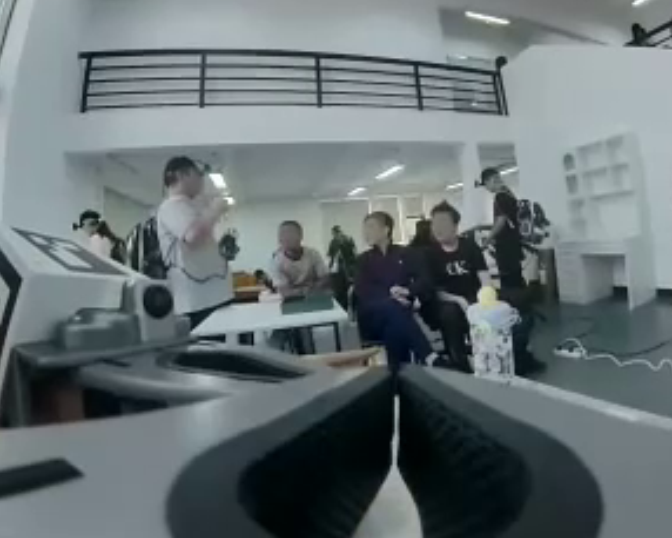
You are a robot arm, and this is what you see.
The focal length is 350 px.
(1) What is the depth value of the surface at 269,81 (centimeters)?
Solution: 421.0 centimeters
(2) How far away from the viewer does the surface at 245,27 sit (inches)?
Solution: 161.6 inches
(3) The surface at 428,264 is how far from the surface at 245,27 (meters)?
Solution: 4.075 meters
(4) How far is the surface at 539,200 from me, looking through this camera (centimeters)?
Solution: 443.6 centimeters
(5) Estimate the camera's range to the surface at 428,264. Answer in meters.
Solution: 2.503 meters
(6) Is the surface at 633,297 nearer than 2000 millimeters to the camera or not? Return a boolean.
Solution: false
